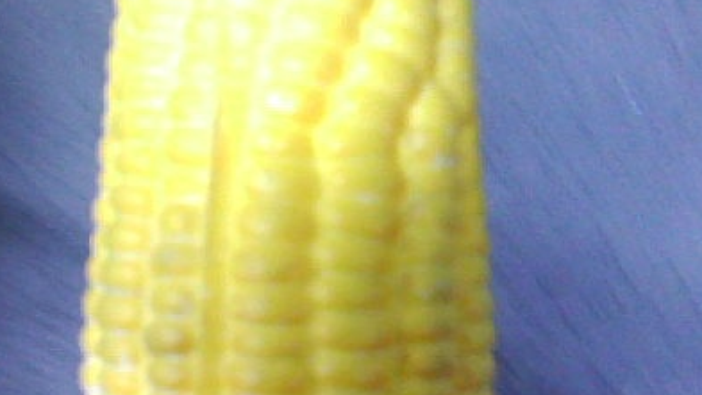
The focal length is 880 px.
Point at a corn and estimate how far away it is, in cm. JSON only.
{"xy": [290, 335], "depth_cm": 8.0}
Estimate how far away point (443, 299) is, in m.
0.087
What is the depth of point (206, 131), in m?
0.083
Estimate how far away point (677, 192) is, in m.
0.288
